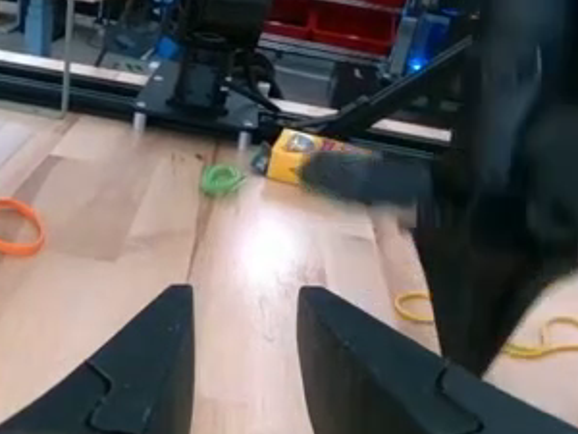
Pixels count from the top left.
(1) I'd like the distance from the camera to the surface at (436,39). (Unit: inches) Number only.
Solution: 148.0
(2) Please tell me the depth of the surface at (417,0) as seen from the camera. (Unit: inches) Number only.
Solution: 145.5
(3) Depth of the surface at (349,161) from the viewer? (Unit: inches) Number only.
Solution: 9.8
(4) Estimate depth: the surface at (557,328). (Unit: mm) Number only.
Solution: 443
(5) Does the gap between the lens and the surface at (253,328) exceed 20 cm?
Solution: Yep
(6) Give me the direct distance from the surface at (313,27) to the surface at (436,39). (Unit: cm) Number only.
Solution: 70.9
